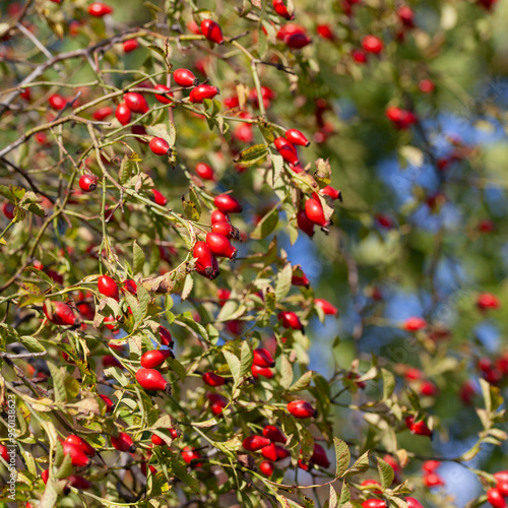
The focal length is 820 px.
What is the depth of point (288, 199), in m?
0.507
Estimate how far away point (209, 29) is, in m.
0.530
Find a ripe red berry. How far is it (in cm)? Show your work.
Location: (205, 260)
Edge pixels: (198, 242), (212, 278)
Size in pixels = sqrt((212 - 198)**2 + (278 - 242)**2) = 39 px
Real size ~ 2.1 cm
Distance from the camera = focal length * real size / size in pixels = 820 * 2.1 / 39 = 44.2 cm
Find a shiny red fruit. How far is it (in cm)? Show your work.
Location: (152, 380)
Edge pixels: (136, 372), (170, 389)
Size in pixels = sqrt((170 - 136)**2 + (389 - 372)**2) = 38 px
Real size ~ 1.9 cm
Distance from the camera = focal length * real size / size in pixels = 820 * 1.9 / 38 = 41.0 cm
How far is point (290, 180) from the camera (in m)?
0.504
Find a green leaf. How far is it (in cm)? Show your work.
Location: (341, 457)
Edge pixels: (340, 439), (342, 475)
Size in pixels = sqrt((342 - 340)**2 + (475 - 439)**2) = 36 px
Real size ~ 1.9 cm
Distance from the camera = focal length * real size / size in pixels = 820 * 1.9 / 36 = 43.3 cm
